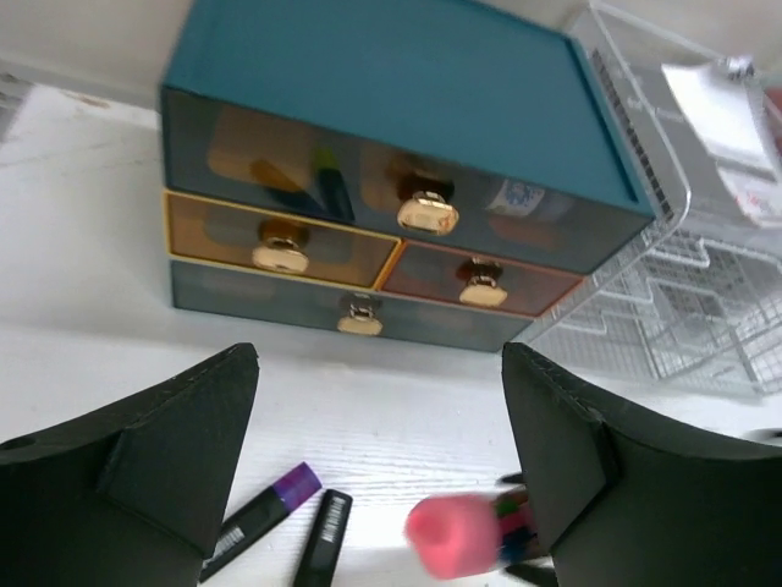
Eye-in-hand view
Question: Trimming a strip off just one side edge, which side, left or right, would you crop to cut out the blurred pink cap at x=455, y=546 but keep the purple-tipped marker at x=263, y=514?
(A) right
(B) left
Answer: A

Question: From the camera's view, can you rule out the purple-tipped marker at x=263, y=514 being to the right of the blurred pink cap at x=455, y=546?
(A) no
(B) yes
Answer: B

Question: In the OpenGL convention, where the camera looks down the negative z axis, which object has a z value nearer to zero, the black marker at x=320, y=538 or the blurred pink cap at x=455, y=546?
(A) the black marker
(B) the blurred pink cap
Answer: B

